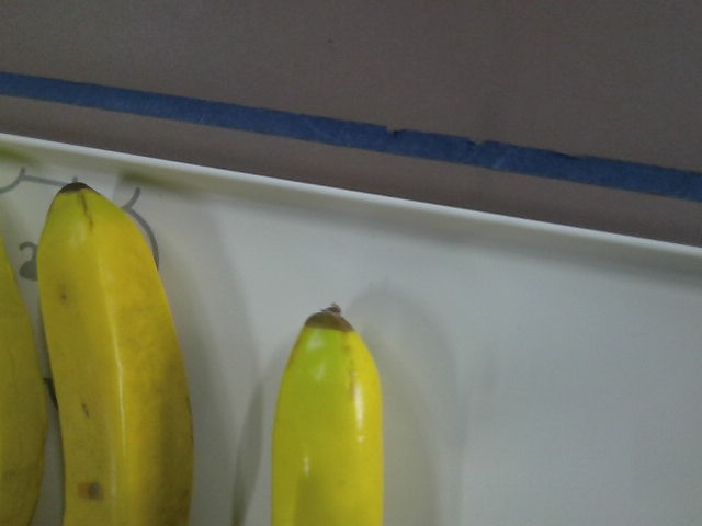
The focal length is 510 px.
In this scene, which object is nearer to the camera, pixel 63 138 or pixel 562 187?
pixel 562 187

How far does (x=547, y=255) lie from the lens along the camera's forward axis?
179 mm

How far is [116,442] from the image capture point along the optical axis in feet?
0.568

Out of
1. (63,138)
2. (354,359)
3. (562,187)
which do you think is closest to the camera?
(354,359)

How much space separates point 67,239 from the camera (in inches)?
7.04

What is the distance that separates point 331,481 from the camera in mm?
156

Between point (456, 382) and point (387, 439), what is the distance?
33 millimetres

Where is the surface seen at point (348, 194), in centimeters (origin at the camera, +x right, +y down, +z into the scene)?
(-0.1, -2.6, 18.7)

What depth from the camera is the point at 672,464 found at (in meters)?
0.172

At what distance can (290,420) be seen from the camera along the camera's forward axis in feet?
0.531

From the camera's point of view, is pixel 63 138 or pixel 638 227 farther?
pixel 63 138

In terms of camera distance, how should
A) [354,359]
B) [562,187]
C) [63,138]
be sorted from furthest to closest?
1. [63,138]
2. [562,187]
3. [354,359]

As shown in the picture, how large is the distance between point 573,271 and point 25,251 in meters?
0.220

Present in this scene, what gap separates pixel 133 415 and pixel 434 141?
0.473 feet

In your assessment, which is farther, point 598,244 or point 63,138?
point 63,138

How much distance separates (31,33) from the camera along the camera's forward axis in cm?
21.8

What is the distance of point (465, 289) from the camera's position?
184 mm

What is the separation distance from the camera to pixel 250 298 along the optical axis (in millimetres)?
199

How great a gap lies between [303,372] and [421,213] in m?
0.070

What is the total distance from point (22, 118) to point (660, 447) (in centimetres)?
28.1

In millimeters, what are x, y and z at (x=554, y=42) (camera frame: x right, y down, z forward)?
(72, -80, 181)

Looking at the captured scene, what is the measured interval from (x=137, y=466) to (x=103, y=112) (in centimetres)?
14.1

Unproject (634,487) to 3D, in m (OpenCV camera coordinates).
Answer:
(0.097, 0.076, 0.174)
